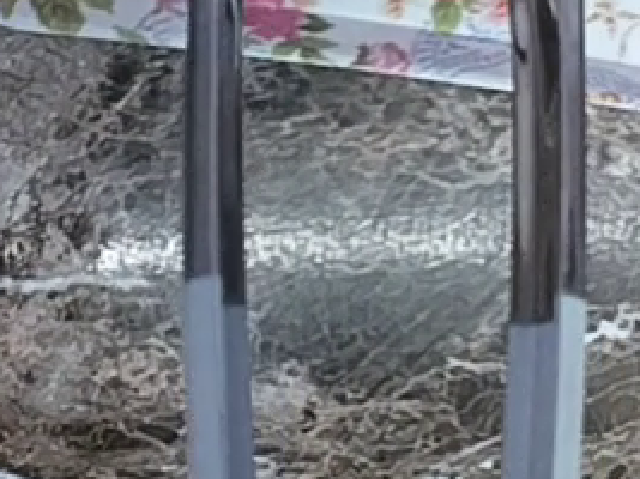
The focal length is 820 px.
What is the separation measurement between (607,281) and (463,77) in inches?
3.51

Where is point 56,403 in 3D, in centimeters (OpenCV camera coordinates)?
(-7.6, 4.7, 22.5)

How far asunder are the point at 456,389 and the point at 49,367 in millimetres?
119

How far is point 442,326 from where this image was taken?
235 mm

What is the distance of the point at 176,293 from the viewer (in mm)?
218

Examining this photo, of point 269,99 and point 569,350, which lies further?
point 269,99

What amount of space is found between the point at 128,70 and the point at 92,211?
0.125 ft

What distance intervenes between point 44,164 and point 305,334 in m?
0.09

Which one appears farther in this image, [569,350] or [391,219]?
[391,219]

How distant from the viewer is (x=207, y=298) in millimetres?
71

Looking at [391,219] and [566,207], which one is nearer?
[566,207]

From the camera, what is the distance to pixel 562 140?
0.227 feet

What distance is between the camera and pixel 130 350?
223 millimetres

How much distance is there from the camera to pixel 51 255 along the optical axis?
0.685 ft

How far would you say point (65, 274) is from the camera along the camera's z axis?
212 millimetres

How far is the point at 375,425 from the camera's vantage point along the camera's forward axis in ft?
0.80

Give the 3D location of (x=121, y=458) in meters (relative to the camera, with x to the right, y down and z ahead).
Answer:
(-0.059, 0.066, 0.236)

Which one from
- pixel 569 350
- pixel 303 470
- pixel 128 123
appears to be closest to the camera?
pixel 569 350

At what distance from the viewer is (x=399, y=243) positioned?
0.730 ft

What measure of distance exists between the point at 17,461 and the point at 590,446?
0.18 meters

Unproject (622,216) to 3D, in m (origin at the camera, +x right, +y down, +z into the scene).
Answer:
(0.089, -0.006, 0.231)

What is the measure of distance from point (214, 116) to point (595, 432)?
0.738ft

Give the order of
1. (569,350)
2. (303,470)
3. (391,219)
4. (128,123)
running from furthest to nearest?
(303,470)
(391,219)
(128,123)
(569,350)
